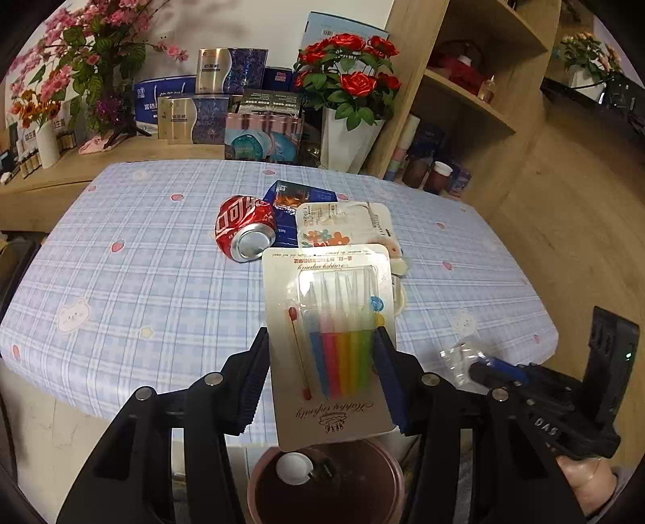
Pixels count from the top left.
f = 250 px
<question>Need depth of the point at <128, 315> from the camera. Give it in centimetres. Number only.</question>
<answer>24.1</answer>
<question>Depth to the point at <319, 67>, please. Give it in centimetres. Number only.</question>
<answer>44.3</answer>
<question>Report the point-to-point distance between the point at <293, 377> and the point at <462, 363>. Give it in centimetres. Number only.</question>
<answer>16.1</answer>
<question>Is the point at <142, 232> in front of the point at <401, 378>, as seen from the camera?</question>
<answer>no</answer>
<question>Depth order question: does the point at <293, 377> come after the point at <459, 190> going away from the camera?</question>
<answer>no</answer>
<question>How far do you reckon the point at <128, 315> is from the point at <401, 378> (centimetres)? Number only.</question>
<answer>31.7</answer>
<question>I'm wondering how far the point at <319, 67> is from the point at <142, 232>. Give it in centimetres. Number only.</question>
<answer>51.8</answer>
